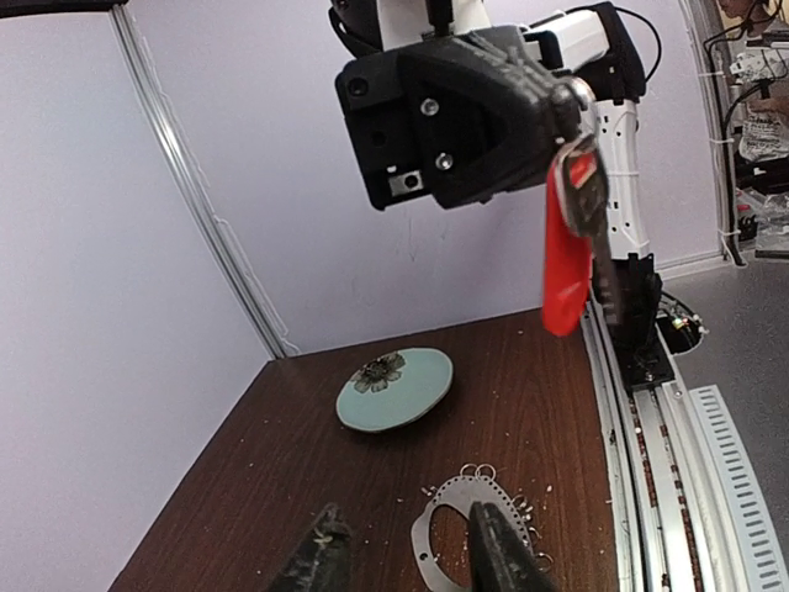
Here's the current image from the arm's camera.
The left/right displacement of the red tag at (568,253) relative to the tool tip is 3.8 cm to the right.
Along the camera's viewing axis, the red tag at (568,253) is 9.5 cm out.
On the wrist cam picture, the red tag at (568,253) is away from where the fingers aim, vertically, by 5.9 cm up.
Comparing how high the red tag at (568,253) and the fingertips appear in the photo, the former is higher.
